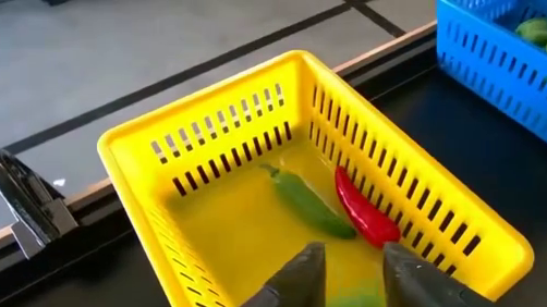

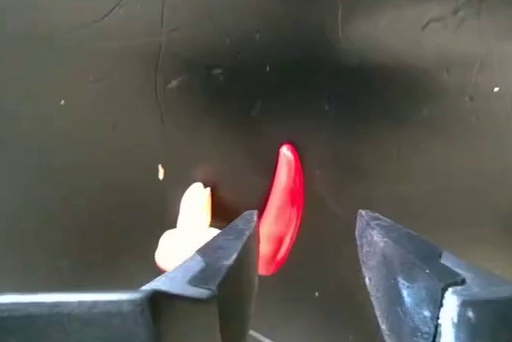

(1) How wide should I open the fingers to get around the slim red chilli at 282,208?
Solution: The width across the slim red chilli at 282,208 works out to 17 mm.
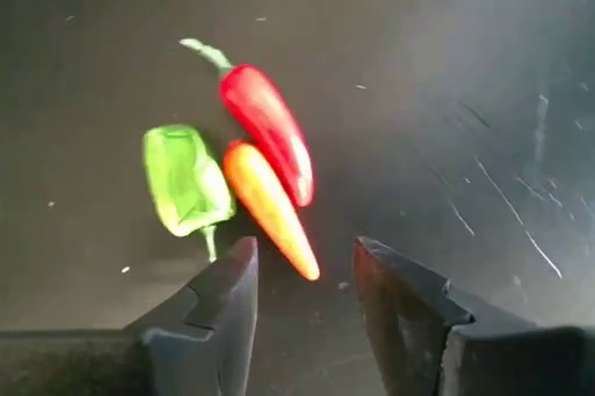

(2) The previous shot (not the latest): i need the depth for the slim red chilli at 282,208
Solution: In camera coordinates, the slim red chilli at 282,208 has a depth of 131 mm.
